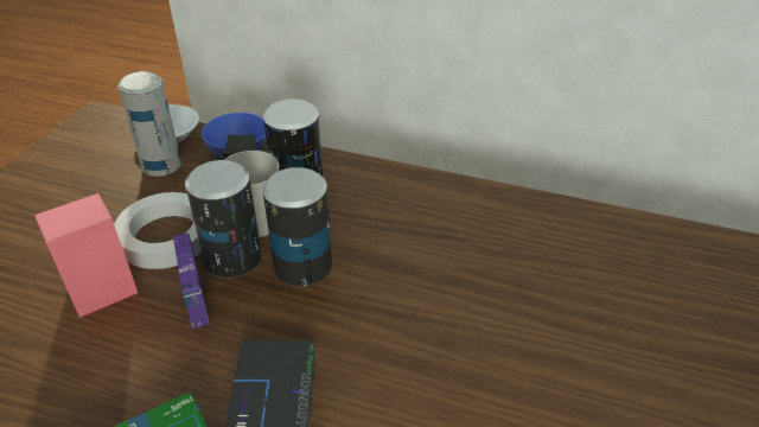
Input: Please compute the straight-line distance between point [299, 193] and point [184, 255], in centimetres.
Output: 14.2
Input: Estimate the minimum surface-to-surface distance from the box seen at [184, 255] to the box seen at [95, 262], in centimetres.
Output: 5.0
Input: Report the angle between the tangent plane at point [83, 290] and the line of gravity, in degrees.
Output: 0
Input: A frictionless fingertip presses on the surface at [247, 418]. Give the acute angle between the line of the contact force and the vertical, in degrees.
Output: 0
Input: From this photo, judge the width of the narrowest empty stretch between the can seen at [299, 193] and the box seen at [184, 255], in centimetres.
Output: 8.1
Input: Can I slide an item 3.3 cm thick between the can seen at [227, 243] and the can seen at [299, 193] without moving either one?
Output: No.
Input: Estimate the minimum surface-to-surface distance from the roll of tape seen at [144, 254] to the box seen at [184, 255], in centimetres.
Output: 1.5
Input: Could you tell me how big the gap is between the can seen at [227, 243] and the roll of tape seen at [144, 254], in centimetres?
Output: 0.9
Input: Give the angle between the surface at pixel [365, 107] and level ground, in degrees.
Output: 90
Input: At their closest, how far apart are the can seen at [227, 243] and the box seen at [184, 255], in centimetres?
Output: 0.8
